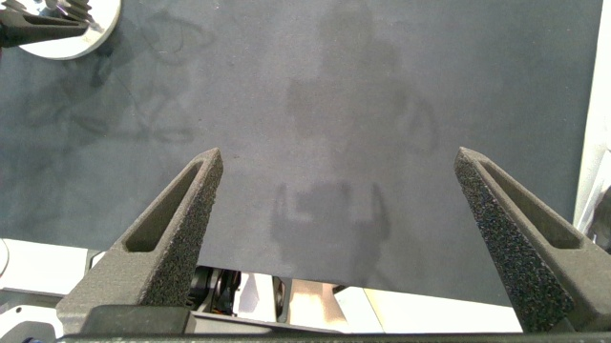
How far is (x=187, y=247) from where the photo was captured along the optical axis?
9.2cm

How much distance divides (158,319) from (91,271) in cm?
2.4

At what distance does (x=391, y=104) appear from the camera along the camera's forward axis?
0.339 m

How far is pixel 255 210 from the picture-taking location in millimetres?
343

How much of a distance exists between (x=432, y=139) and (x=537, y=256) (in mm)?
277

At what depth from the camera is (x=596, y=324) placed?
0.064m

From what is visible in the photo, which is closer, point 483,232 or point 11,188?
point 483,232

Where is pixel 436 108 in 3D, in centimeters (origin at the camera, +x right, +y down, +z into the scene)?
(13.8, -7.0, 33.7)

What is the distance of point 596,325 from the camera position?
0.064 meters

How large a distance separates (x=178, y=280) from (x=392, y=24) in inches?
13.52

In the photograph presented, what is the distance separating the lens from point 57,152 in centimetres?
35.0

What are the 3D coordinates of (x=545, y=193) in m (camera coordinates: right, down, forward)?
(0.255, 0.024, 0.332)

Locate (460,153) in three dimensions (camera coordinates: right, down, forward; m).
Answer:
(0.060, -0.007, 0.122)

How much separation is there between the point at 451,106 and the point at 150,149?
13.24 inches

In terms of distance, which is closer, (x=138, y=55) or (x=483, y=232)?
(x=483, y=232)

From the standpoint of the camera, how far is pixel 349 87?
0.340 metres

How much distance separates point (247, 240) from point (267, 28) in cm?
23.8

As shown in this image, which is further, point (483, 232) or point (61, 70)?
point (61, 70)

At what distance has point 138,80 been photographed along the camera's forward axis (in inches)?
13.69

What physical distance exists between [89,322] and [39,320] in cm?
46.8

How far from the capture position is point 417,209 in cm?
33.8
